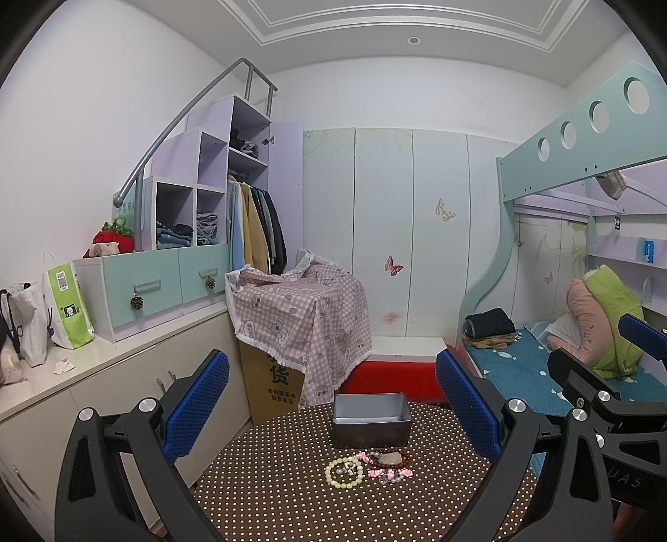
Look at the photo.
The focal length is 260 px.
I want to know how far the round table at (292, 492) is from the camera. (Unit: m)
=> The depth is 0.30 metres.
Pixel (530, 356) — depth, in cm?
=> Maybe 115 centimetres.
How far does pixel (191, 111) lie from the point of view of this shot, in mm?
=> 1229 millimetres.
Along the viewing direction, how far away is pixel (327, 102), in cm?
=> I'd estimate 164 centimetres.
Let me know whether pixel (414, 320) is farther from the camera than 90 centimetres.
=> Yes
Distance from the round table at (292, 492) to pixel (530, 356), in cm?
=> Looks like 150 centimetres.
